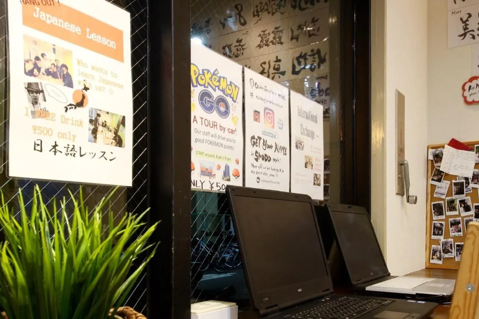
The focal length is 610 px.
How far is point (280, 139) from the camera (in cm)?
141.1
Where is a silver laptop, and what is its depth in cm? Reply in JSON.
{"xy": [374, 261], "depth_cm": 161.5}
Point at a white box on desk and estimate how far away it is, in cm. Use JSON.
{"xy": [212, 317], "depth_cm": 107.4}
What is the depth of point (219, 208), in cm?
125.5
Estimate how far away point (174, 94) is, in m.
1.03
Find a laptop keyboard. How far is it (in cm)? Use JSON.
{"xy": [339, 310], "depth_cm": 113.1}
